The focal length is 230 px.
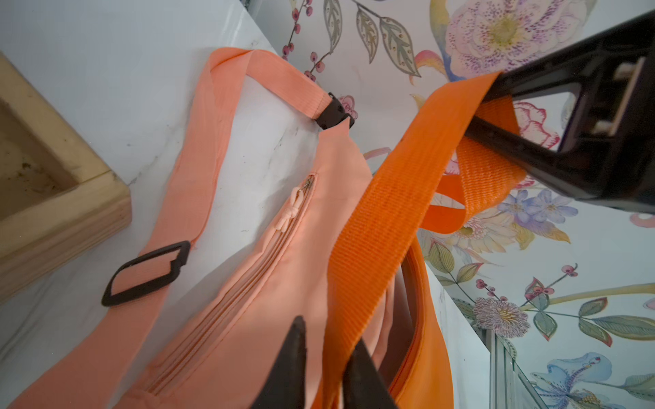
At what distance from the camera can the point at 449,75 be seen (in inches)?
11.84

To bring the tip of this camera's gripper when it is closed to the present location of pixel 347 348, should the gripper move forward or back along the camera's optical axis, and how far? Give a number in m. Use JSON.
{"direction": "back", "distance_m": 0.020}

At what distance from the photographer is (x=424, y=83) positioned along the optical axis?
31.9cm

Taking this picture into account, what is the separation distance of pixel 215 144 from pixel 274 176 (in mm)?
69

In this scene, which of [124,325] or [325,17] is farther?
[325,17]

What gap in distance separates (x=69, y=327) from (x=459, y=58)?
16.67 inches

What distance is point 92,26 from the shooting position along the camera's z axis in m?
0.201

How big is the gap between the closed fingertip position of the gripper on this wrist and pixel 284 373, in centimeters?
3.2

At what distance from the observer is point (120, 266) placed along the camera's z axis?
15.3 cm

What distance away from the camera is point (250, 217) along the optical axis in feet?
0.731

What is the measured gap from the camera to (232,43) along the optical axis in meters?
0.301

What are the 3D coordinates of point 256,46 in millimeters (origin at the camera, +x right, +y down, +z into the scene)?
(-97, -206, 330)

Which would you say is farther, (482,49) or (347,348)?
(482,49)

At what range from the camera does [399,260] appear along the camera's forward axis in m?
0.080

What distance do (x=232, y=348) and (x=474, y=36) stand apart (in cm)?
38.4

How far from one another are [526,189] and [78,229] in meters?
0.448

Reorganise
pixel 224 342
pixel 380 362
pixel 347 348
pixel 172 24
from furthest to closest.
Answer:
pixel 172 24 → pixel 380 362 → pixel 224 342 → pixel 347 348

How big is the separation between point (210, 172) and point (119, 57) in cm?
13.0

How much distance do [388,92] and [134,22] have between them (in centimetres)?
31.0

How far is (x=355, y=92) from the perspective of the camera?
0.374 metres

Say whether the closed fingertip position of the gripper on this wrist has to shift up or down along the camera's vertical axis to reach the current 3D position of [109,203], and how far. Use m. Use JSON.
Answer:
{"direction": "up", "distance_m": 0.048}

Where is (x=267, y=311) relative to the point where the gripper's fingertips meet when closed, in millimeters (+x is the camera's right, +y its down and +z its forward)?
(-43, 30, 81)

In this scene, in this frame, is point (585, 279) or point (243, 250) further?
point (585, 279)

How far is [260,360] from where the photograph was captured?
0.154m

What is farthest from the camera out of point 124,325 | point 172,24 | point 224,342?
point 172,24

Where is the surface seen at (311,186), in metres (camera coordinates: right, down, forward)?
(-0.014, -0.014, 0.253)

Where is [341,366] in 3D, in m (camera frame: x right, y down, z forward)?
(0.005, 0.050, 0.074)
